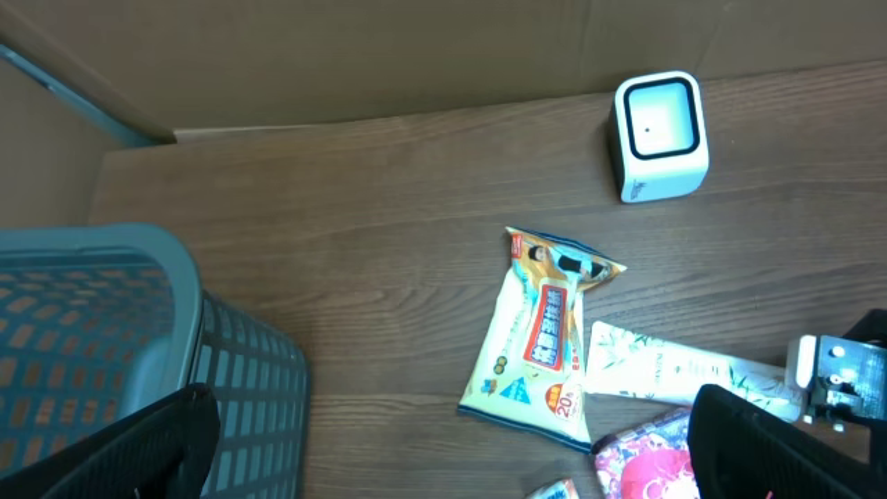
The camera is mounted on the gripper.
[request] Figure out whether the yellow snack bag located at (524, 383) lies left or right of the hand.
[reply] Hmm, right.
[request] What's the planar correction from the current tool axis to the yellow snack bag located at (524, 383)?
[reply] Go 3.2 inches right and 10.0 inches down.
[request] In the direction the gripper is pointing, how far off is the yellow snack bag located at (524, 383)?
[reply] 11.3 inches from the fingertips.
